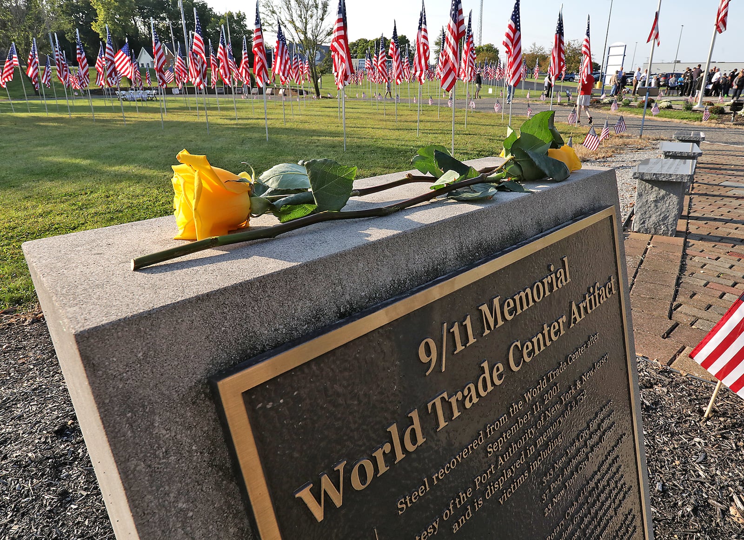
Input: How wide is the yellow rose at (208,199) where the fingers would close on it (centimetres)?
Output: 7.5 centimetres
